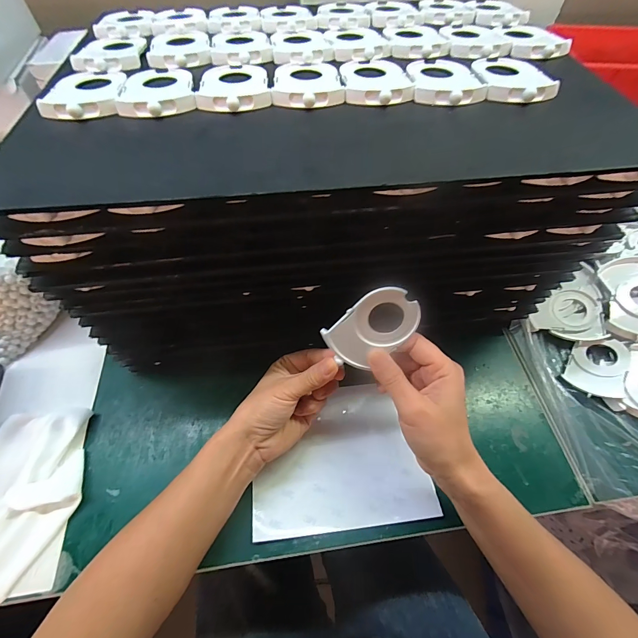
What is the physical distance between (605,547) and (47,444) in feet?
3.892

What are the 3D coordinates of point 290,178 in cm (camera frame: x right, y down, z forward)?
(-1.8, -9.1, 22.0)

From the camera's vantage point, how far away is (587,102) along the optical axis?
280 mm

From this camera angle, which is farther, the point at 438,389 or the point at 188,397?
the point at 188,397

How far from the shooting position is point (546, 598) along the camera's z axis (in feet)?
0.831

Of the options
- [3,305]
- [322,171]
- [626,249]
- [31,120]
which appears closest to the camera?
[322,171]

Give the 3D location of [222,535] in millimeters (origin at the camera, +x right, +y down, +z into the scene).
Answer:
(-87, 194, 303)

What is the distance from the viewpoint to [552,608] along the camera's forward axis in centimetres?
25.2

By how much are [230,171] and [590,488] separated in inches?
17.21

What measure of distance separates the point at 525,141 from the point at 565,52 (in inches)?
6.59

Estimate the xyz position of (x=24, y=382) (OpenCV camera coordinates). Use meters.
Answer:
(-0.342, 0.074, 0.391)

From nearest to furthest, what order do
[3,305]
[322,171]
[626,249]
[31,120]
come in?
[322,171], [31,120], [3,305], [626,249]

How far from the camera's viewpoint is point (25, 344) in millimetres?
404

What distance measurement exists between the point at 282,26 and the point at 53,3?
5.365ft

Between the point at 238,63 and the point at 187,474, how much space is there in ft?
1.225

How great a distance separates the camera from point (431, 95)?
0.274 meters

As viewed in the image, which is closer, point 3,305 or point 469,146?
point 469,146

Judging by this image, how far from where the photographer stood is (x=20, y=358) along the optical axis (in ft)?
1.333

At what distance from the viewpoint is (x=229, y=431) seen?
0.297m

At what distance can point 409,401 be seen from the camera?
10.60 inches

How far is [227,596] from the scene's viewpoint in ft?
1.409

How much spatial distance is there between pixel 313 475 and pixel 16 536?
272 millimetres

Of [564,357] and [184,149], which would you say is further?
[564,357]
